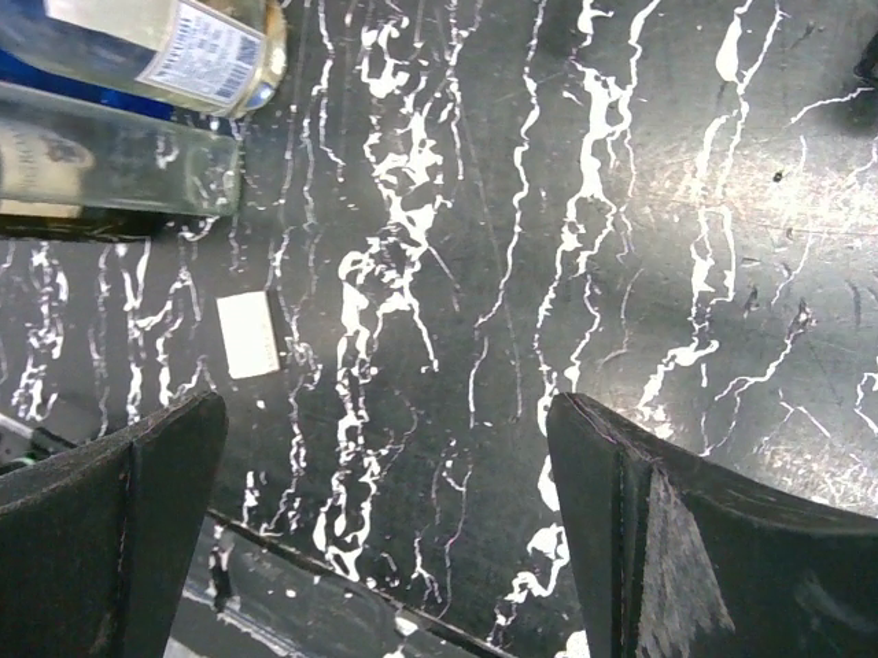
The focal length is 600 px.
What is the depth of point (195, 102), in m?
0.354
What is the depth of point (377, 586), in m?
0.389
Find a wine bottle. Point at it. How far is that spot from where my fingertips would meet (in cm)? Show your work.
Where the fingertips would meet: at (386, 405), depth ≈ 14.9 cm
Wine bottle: at (188, 54), depth ≈ 31.4 cm
Forward = object depth − fingertip depth = 31.4 − 14.9 = 16.5 cm
Right of the fingertips ≈ -11.4 cm
Down from the fingertips ≈ -16.7 cm
Total distance = √(forward² + right² + down²) = √(16.5² + (-11.4)² + (-16.7)²) = 26.1 cm
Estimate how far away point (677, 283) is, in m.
0.288
